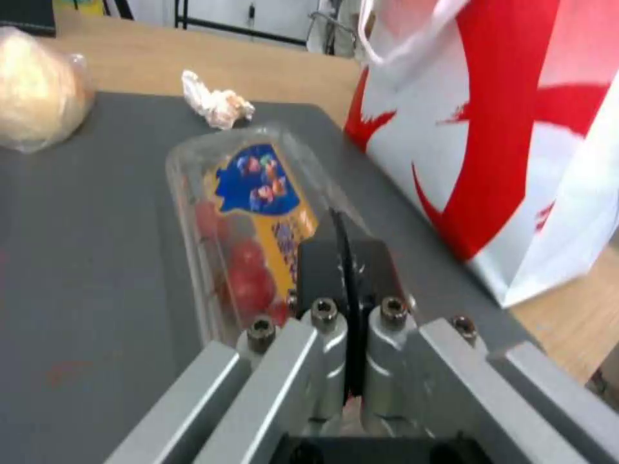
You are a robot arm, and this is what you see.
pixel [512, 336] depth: 266 mm
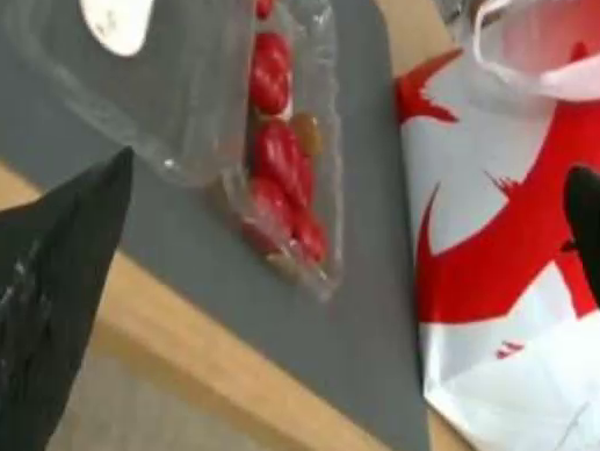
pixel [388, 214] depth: 490 mm
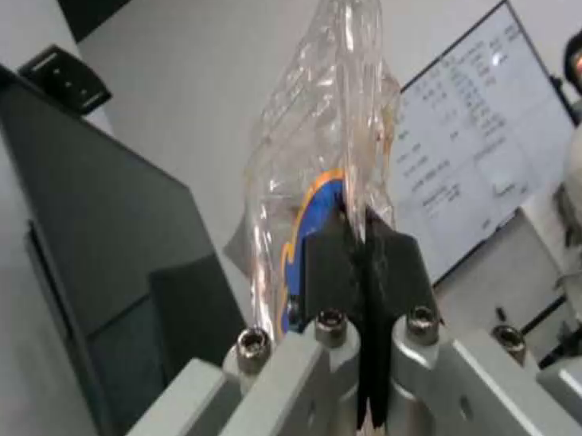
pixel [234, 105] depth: 2996 mm
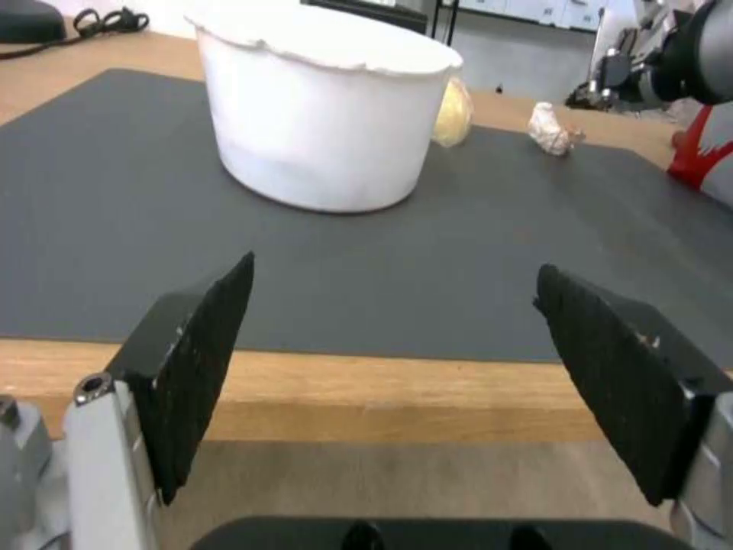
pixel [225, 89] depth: 255 mm
